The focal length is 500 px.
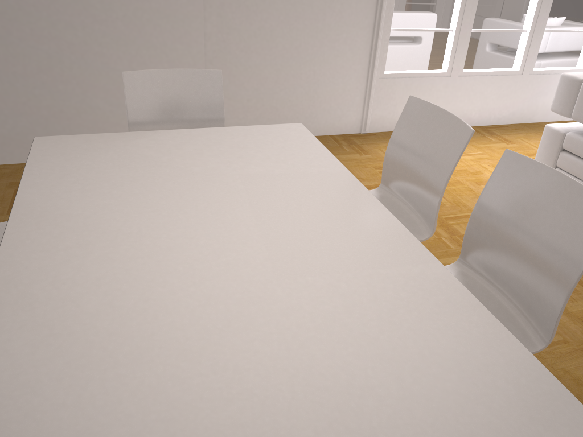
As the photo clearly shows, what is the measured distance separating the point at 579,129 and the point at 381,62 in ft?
5.39

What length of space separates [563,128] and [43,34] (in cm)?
348

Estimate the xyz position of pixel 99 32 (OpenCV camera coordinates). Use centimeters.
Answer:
(-128, -116, 335)

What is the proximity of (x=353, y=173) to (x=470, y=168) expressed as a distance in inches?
38.6

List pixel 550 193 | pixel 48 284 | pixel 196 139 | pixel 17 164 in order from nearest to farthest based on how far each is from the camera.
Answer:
pixel 48 284 < pixel 550 193 < pixel 196 139 < pixel 17 164

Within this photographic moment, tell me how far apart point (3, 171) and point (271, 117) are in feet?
6.63

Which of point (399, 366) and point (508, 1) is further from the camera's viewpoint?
point (508, 1)

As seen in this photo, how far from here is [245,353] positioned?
43.6 inches

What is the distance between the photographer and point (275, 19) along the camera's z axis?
3.85m

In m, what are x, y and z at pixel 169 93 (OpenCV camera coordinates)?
(-0.60, -0.56, 2.48)

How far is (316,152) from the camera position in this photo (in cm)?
216

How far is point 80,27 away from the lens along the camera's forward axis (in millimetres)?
3306

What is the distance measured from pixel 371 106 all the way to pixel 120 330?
3.67 metres

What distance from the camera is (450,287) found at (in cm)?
136

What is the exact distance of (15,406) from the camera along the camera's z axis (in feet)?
3.13

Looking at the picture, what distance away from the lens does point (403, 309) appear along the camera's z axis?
1.27 meters

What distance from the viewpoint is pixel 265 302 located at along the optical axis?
1265 mm

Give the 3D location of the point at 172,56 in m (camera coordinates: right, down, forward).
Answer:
(-0.84, -1.07, 3.57)

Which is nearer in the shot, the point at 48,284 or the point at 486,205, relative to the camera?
the point at 48,284

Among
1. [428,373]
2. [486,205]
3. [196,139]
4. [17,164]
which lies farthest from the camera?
[17,164]

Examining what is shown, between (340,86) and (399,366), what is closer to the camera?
(399,366)

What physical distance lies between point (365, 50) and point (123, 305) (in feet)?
11.5

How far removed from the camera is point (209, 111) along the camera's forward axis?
2538 mm
